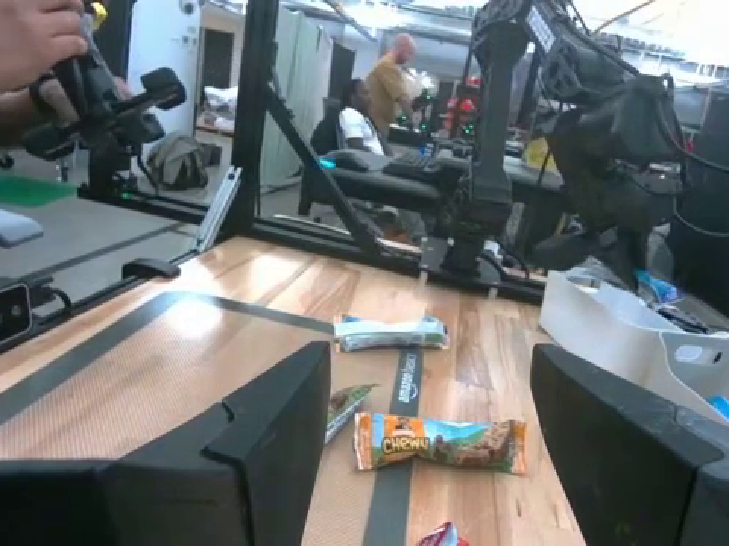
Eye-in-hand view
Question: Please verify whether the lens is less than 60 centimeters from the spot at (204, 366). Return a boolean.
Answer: True

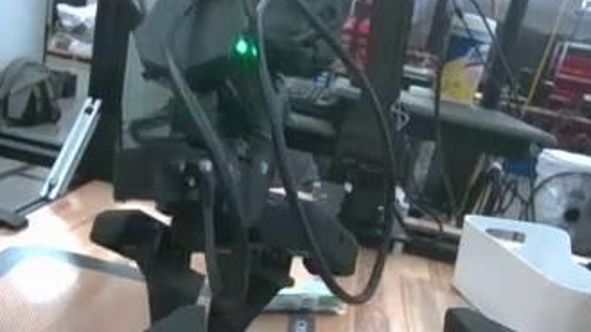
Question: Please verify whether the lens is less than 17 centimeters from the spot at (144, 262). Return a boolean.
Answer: False

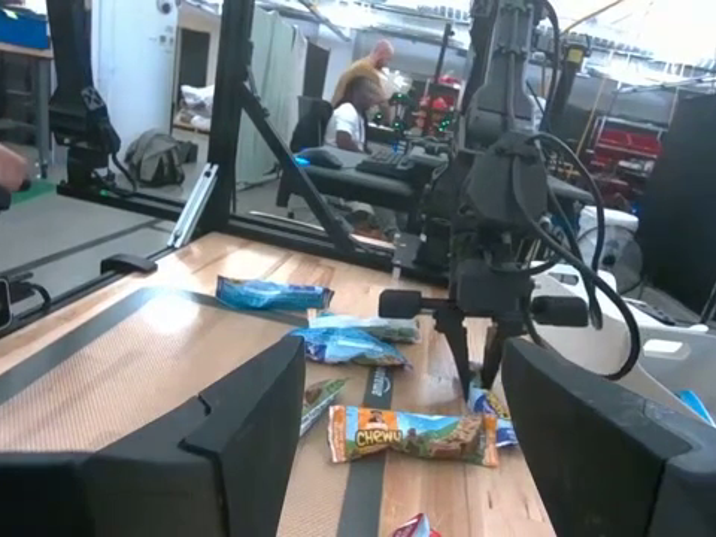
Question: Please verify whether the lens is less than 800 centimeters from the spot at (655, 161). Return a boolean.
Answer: True

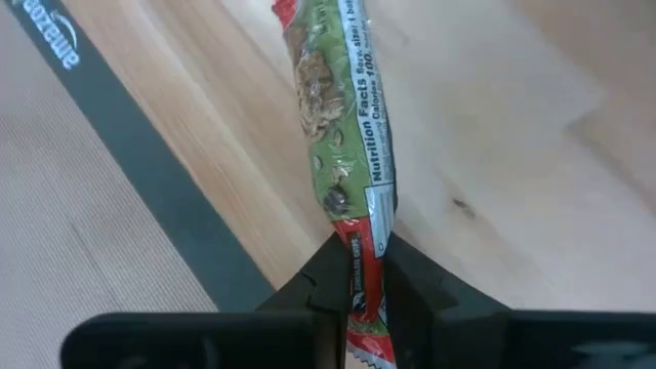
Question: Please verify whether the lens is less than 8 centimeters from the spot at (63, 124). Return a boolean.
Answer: False

